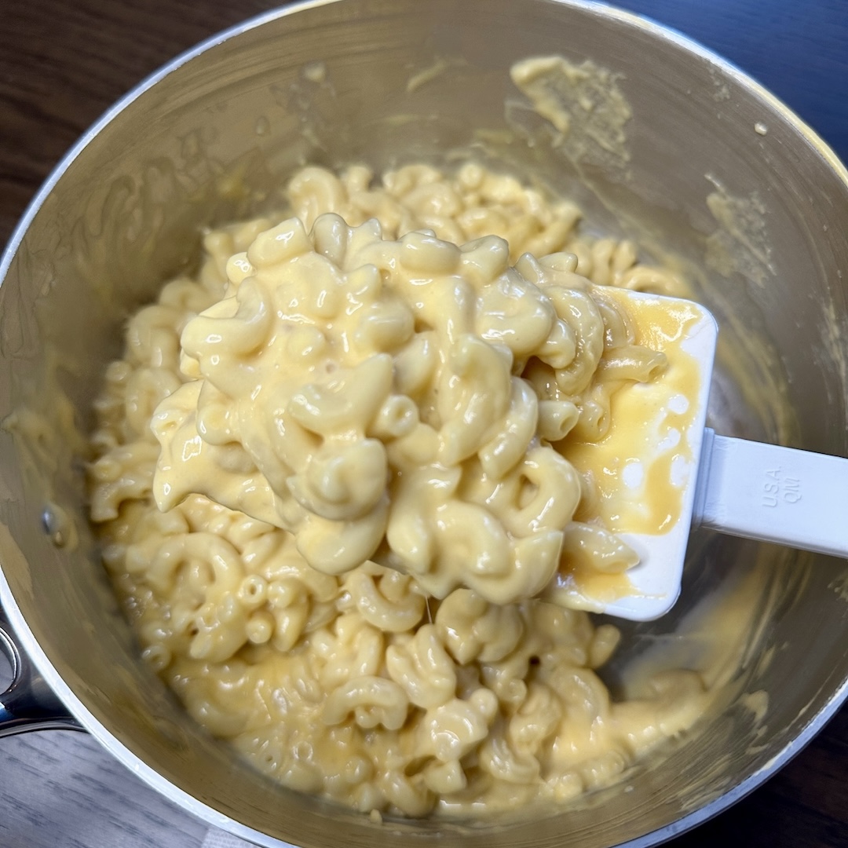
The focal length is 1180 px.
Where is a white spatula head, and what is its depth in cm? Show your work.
Location: (650, 462)
Edges: (620, 616), (678, 301)
Size in the image = sqrt((678 - 620)^2 + (616 - 301)^2) = 320 px
Real size: about 6.0 cm
Distance = focal length * real size / size in the image = 1180 * 6.0 / 320 = 22.1 cm
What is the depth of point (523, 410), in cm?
20.4
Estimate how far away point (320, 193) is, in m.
0.288
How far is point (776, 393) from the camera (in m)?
0.283
